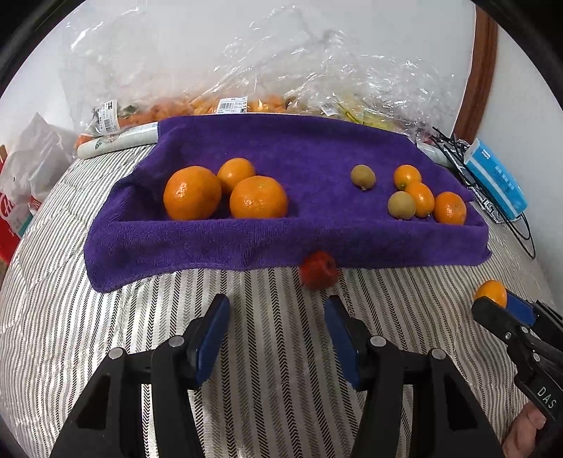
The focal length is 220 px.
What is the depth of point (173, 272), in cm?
13.5
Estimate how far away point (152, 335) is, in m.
0.11
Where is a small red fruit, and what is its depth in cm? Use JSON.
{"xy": [318, 269], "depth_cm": 12.2}
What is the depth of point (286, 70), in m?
0.28
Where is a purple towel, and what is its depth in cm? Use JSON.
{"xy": [309, 155], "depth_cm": 24.0}
